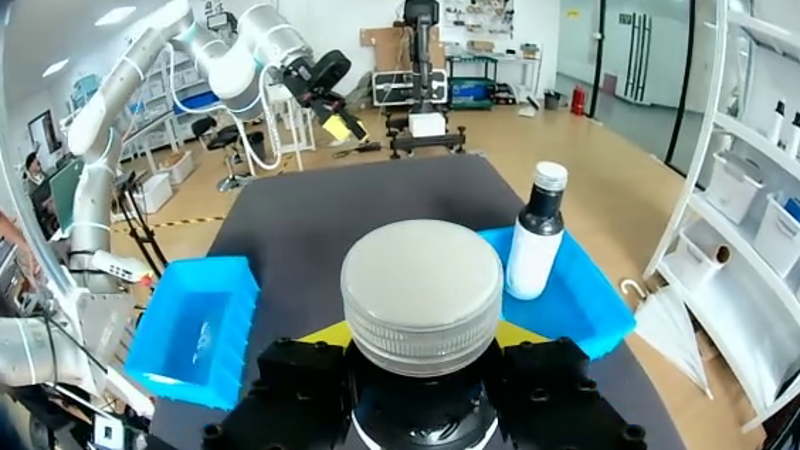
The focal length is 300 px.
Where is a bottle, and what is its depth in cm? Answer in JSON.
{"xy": [541, 223], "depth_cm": 35.1}
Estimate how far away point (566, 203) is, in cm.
207.5
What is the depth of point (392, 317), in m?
0.07
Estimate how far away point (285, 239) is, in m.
0.53
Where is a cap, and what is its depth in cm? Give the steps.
Location: (420, 280)
Edge pixels: (342, 298), (501, 298)
Span in the image = 501 − 342 = 159 px
Actual span ≈ 4.2 cm
Distance = focal length × actual span / span in the image = 300 × 4.2 / 159 = 7.9 cm
